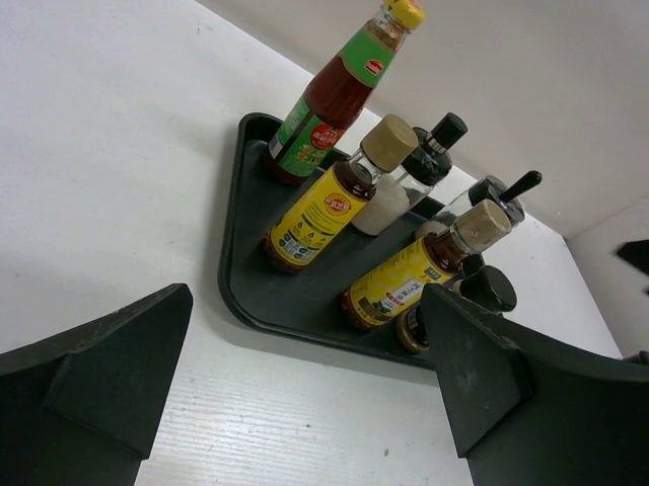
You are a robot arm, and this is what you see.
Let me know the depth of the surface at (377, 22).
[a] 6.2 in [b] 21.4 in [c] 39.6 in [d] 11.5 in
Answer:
d
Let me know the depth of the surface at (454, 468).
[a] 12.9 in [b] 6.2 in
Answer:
a
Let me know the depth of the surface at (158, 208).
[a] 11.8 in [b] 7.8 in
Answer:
a
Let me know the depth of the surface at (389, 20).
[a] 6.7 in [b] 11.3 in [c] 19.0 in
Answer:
b
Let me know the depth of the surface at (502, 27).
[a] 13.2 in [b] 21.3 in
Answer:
b
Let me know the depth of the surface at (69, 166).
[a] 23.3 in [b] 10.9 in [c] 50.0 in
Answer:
b
